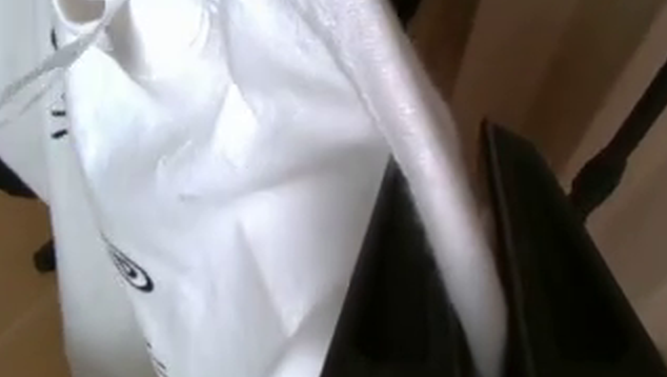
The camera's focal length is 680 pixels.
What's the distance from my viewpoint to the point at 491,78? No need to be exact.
1.03 metres.
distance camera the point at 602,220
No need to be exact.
1.03 metres.
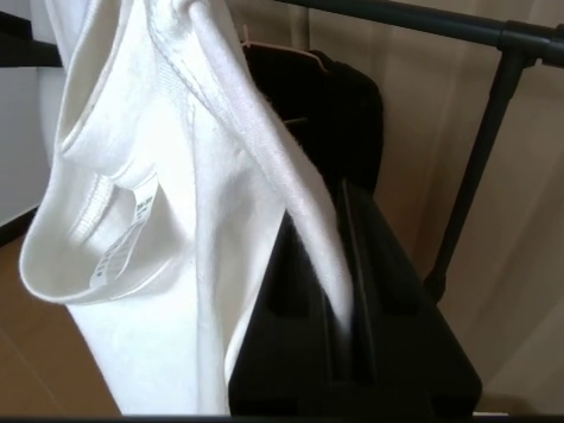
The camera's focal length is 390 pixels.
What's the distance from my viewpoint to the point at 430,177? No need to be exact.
0.88 metres.
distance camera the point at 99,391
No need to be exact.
1.29 metres.
